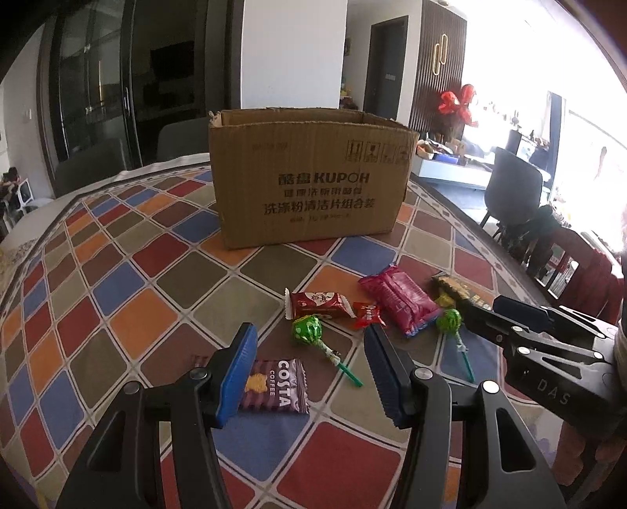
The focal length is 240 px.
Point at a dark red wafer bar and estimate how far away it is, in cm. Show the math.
Position in the image: (325, 304)
Opposite edges: (319, 292), (320, 317)
Apparent span = √((320 − 319)² + (317 − 292)²) = 25 px
Physical span ≈ 2.3 cm
Distance from the camera = focal length × physical span ÷ apparent span = 240 × 2.3 ÷ 25 = 22.1 cm
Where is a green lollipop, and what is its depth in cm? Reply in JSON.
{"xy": [308, 327], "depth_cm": 18.8}
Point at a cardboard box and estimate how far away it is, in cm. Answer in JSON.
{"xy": [308, 174], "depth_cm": 23.7}
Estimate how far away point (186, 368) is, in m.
0.171
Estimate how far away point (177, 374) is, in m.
0.166
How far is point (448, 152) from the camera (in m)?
2.038
